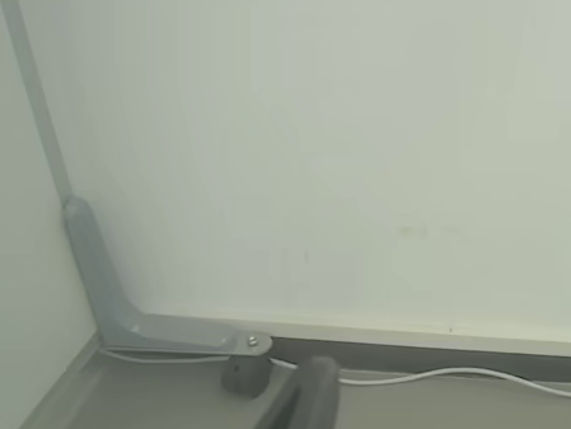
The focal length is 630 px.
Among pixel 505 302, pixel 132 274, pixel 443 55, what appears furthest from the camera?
pixel 132 274

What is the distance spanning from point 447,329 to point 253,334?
0.242 metres

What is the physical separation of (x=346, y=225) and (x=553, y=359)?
1.044 feet

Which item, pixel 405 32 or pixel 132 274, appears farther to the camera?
pixel 132 274

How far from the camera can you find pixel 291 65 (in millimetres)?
655

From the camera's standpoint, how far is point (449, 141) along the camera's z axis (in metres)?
0.648

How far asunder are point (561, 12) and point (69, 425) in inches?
27.55

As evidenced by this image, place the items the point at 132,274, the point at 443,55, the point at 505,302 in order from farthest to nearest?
the point at 132,274
the point at 505,302
the point at 443,55

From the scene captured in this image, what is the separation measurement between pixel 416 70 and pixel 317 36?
99mm

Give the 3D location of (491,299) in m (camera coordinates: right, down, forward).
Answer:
(0.246, 0.103, 0.734)

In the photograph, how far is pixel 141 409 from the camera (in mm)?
799

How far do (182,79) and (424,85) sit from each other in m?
0.241

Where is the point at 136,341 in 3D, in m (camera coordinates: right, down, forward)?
(-0.172, 0.154, 0.812)

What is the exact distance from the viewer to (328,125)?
2.220 ft

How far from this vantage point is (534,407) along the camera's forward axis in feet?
2.320

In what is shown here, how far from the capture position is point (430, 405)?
29.06 inches

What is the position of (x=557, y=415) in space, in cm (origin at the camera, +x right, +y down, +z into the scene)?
(32.1, 24.4, 69.0)

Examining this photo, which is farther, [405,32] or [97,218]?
[97,218]

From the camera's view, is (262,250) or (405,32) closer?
(405,32)

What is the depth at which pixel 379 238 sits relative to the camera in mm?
731

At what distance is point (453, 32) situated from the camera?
59.5cm

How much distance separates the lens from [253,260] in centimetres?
79.1

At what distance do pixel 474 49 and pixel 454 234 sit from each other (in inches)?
8.30
